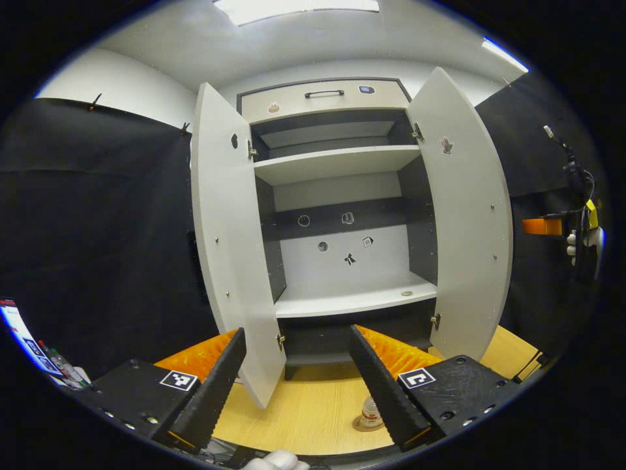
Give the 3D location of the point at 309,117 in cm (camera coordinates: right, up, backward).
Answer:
(-0.3, 37.2, -49.8)

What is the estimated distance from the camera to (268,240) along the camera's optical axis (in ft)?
1.87

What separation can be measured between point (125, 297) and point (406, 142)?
118.3cm

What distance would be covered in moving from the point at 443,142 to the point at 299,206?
510 mm

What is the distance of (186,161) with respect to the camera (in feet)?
3.09

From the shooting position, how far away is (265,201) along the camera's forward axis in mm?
599

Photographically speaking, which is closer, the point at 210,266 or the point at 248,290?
the point at 210,266

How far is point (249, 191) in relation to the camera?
43.6cm

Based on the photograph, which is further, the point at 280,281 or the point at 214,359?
the point at 280,281

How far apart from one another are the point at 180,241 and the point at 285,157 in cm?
77.0

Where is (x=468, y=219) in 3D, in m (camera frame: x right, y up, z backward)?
(0.298, 0.034, -0.315)

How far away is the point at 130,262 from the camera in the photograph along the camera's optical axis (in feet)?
1.95

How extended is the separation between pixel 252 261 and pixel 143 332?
743mm

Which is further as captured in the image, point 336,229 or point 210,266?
point 336,229

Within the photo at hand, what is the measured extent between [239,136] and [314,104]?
0.23 meters

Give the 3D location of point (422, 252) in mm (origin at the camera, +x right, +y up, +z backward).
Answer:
(336, -61, -575)

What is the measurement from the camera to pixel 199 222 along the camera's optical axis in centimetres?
24.0

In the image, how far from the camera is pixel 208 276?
9.55 inches

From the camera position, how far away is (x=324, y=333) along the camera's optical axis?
2.117 ft

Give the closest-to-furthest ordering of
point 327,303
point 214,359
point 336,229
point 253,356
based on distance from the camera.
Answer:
1. point 214,359
2. point 253,356
3. point 327,303
4. point 336,229

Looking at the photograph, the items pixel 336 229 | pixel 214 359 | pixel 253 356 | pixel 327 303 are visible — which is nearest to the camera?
pixel 214 359

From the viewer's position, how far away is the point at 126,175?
1.879 ft

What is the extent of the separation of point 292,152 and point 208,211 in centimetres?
54.6
